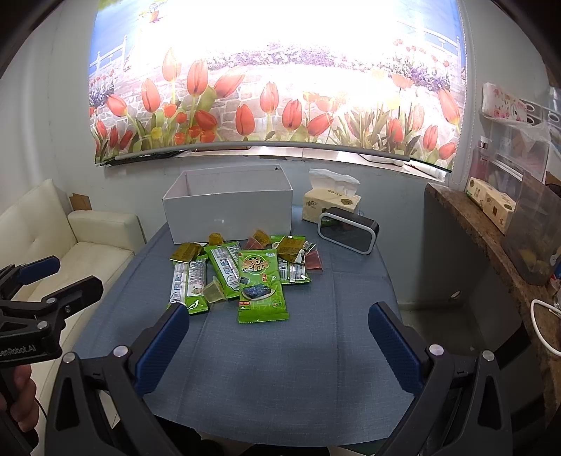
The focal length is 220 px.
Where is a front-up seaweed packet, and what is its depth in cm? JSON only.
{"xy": [262, 300], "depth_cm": 32.8}
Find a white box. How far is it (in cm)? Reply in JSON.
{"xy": [232, 201], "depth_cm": 44.1}
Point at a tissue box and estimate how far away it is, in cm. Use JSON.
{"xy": [318, 200], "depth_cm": 51.8}
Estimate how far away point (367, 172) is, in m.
0.643
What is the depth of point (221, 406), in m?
0.205
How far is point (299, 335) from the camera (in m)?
0.299
